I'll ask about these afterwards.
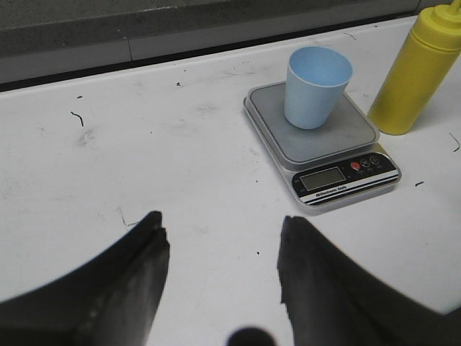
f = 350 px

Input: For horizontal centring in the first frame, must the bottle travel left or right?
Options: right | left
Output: left
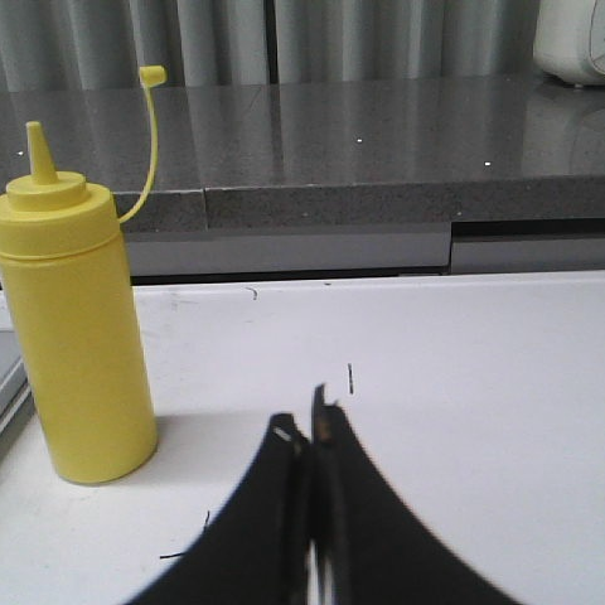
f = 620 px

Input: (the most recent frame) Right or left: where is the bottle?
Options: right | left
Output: left
